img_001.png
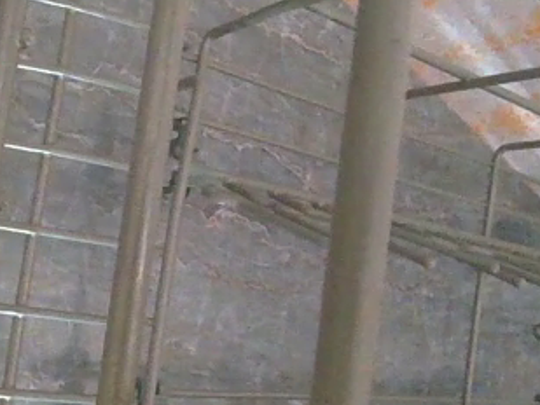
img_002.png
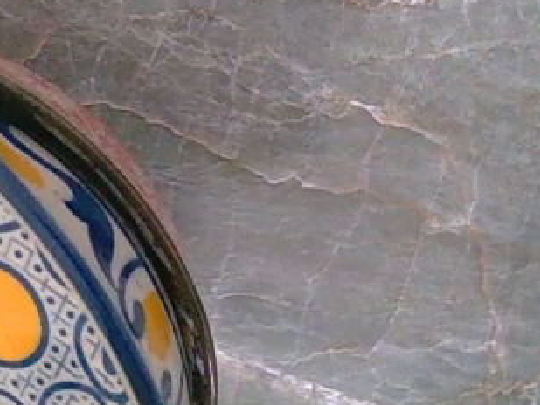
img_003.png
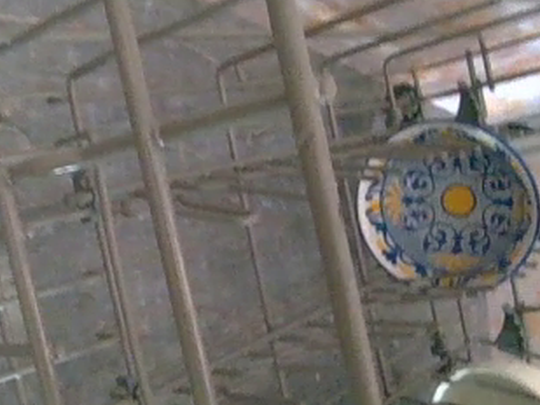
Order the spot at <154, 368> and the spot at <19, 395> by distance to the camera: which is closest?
The spot at <19, 395>

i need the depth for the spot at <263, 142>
0.491m

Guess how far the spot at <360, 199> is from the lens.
0.509m

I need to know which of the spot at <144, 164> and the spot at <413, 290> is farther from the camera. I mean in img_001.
The spot at <413, 290>

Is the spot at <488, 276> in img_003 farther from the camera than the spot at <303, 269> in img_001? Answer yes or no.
Yes

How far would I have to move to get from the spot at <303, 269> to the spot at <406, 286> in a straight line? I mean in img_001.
0.087m

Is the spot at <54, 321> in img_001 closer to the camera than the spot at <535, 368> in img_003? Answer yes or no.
Yes

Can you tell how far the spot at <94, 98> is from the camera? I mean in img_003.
0.382m

